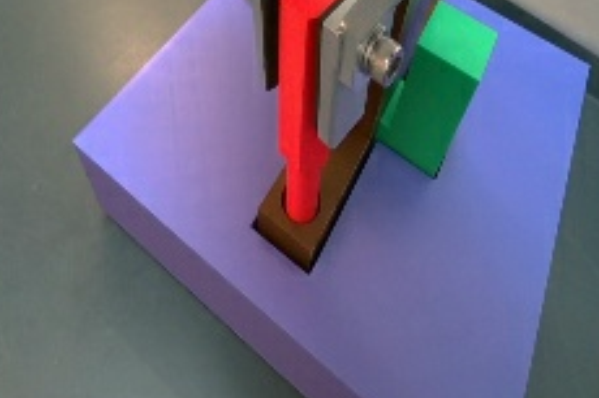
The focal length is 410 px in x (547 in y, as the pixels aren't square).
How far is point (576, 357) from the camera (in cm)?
23.8
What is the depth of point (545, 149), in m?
0.234
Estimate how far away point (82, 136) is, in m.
0.212
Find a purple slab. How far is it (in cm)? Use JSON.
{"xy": [412, 329], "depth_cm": 18.1}
